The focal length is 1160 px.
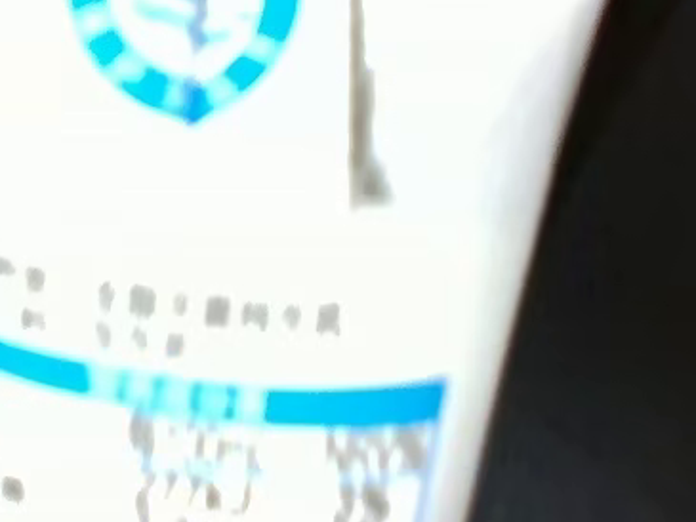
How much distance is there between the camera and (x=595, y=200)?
1.378 feet

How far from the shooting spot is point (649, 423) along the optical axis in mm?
401

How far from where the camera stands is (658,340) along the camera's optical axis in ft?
1.34

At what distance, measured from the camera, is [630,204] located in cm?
42.0

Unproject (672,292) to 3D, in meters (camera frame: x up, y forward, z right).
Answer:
(-0.011, 0.413, 0.111)

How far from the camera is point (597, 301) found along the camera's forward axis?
1.348ft

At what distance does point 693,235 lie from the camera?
41.8 centimetres

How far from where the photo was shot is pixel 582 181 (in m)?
0.42

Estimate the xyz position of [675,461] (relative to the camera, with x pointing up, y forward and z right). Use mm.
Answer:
(-66, 398, 107)

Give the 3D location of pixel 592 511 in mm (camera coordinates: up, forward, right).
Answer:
(-82, 393, 79)

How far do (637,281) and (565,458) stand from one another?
0.07m

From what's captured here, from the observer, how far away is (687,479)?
396 millimetres

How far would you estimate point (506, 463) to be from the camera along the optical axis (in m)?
0.40
